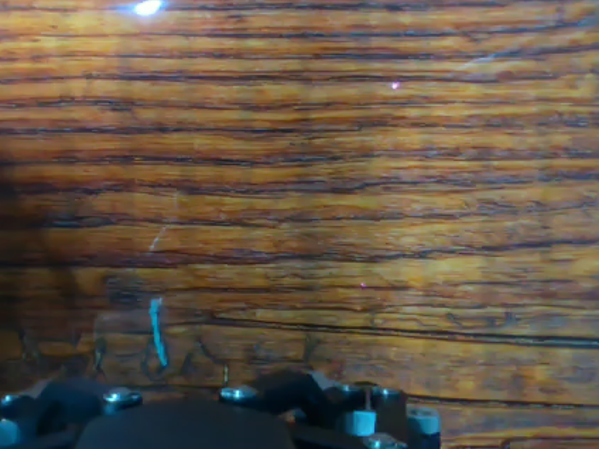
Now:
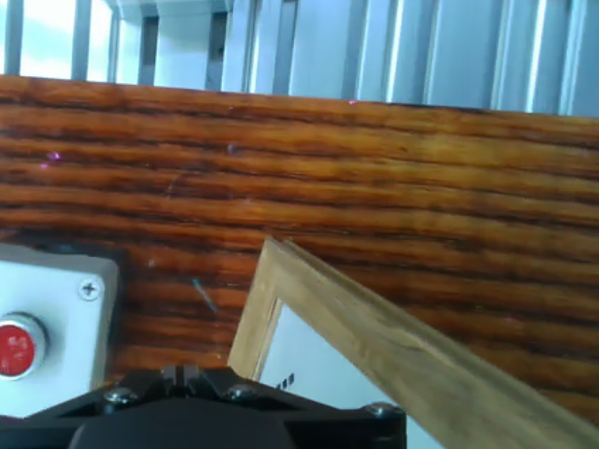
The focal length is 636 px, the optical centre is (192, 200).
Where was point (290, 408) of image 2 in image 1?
on the gripper
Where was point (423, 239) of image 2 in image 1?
[81, 104]
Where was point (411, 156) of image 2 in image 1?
[60, 31]
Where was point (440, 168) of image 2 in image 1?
[87, 40]
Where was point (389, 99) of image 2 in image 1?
out of view
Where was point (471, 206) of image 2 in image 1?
[118, 71]
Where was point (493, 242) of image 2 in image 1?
[142, 100]
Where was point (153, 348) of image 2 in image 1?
out of view
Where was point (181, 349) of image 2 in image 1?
out of view
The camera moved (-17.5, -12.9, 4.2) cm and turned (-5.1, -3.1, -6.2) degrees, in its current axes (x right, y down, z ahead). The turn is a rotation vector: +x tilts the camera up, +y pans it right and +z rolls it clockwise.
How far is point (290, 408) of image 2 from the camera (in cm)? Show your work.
Match in image 1: it moves with the camera, so can't triangulate
Depth by eye ≈ 14.0 cm
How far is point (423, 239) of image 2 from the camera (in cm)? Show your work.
Match in image 1: (81, 104)
Lens distortion: small
With the camera's turn undone = (81, 104) rotated by (5.1, 3.1, 6.2) degrees = (129, 36)
Disparity in x = 129 - 423 = -294 px
Pixels from centre = 129 - 192 = -63 px
Depth = (focal length * move right - pixels from centre * move ahead) / disparity = (636 * (-17.5) - (-63) * 4.2) / (-294) = (-11130 - (-264.6)) / (-294) = -10865.4 / (-294) = 37.0 cm
